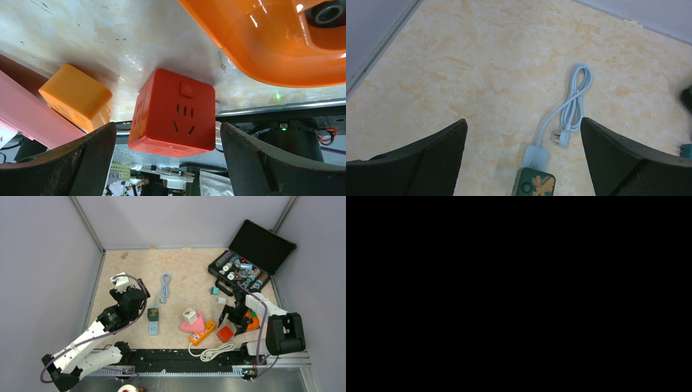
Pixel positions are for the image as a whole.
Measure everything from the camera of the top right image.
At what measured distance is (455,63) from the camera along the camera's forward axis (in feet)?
1.43

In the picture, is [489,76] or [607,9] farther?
[607,9]

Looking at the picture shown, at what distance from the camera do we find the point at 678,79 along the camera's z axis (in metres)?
0.51

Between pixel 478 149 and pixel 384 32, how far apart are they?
0.36 metres

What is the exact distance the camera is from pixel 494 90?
424 millimetres

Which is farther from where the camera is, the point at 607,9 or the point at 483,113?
the point at 607,9

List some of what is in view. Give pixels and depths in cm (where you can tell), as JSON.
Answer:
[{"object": "looped pale-blue cable", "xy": [576, 95]}, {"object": "plug", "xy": [564, 137], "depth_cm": 37.3}]

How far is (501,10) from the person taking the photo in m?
0.51

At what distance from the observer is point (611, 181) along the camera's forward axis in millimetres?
96

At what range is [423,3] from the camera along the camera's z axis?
487mm

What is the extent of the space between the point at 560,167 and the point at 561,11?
42.9 centimetres

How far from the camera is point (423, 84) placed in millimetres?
407

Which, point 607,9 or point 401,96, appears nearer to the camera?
point 401,96

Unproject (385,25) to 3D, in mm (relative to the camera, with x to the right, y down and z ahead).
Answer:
(-318, -173, 453)

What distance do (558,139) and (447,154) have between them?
324 mm

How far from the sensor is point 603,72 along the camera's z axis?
0.48 meters

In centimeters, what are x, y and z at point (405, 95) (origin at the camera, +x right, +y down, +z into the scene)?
(-23.4, -0.4, 39.3)

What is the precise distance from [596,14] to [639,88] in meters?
0.25
